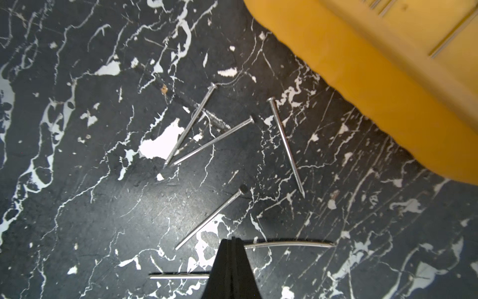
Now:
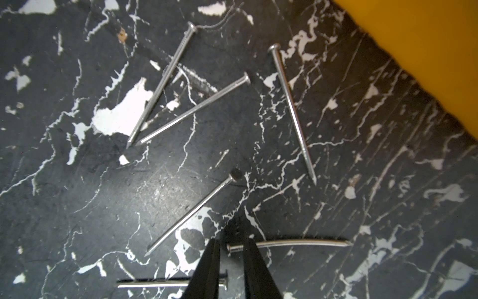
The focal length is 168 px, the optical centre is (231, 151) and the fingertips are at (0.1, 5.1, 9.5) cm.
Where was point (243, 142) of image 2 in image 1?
[249, 165]
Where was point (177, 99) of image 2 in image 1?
[201, 133]
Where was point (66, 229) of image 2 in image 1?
[113, 230]
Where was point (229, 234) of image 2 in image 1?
[238, 236]
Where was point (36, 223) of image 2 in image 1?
[90, 225]
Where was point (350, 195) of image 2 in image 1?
[332, 206]
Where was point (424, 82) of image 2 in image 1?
[378, 124]
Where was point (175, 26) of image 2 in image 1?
[201, 83]
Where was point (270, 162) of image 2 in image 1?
[270, 180]
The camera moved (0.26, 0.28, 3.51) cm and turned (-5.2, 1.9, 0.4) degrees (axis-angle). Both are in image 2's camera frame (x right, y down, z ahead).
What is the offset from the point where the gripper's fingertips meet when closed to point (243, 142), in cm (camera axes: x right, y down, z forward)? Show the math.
Match in image 1: (249, 165)
Lens distortion: small
With the camera's turn undone = (249, 165) rotated by (5.2, -1.9, -0.4) degrees = (243, 150)
Shift in y = 150 - 142 = 8 px, too small to triangulate
Depth by eye ≈ 9.9 cm
Right of the camera = (x - centre x) × depth / focal length = (243 - 231) × 9.9 / 168 = 0.7 cm
Down from the camera = (y - centre y) × depth / focal length = (142 - 151) × 9.9 / 168 = -0.5 cm
Offset = (right, down, depth) - fingertips = (0.7, -0.5, 9.9) - (0.1, 5.1, 9.5) = (0.6, -5.6, 0.4) cm
Would closing now pinch that exact spot? no
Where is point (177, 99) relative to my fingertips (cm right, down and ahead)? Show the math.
Match in image 1: (201, 133)
Lens distortion: small
With the camera's turn undone = (201, 133) rotated by (5.2, -1.9, -0.4) degrees = (195, 117)
Shift in x = 195 - 177 = 18 px
Pixels from centre = 195 - 231 = -36 px
Depth = (focal length × move right - pixels from centre × move ahead) / shift = (168 × 0.26 - (-36) × 3.51) / 18 = (43.68 - (-126.36)) / 18 = 170.04 / 18 = 9.4 cm
Right of the camera ≈ -3.1 cm
Down from the camera ≈ -2.7 cm
Offset = (right, down, depth) - fingertips = (-3.1, -2.7, 9.4) - (0.1, 5.1, 9.5) = (-3.2, -7.8, -0.1) cm
Would closing now pinch that exact spot? no
